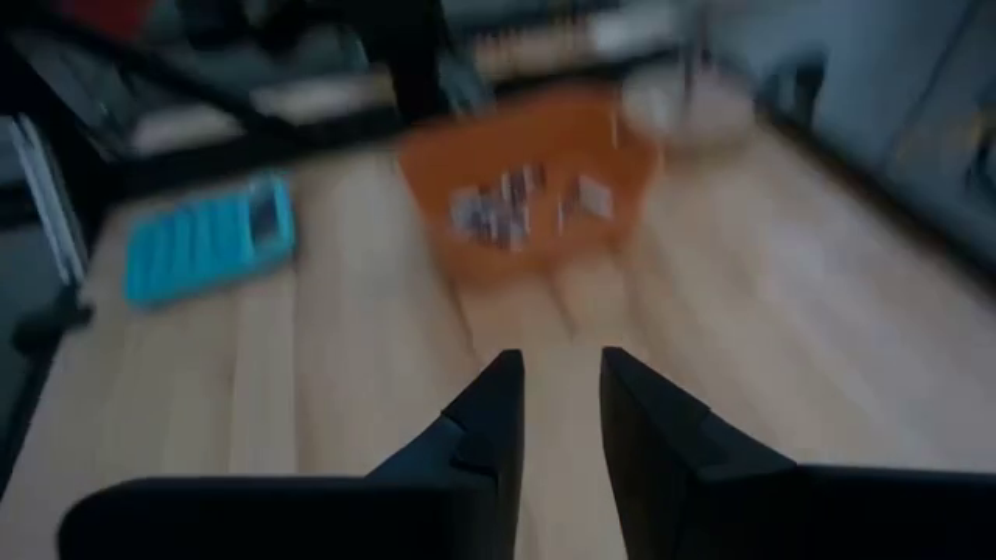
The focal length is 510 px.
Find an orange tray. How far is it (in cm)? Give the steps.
Location: (517, 171)
Opposite edges: (422, 214), (656, 147)
Apparent size = sqrt((656 - 422)**2 + (214 - 147)**2) = 243 px
Real size ~ 21.9 cm
Depth = focal length * real size / apparent size = 510 * 21.9 / 243 = 46.0 cm
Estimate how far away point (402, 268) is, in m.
0.454
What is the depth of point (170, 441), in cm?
35.8
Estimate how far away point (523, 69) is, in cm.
67.1
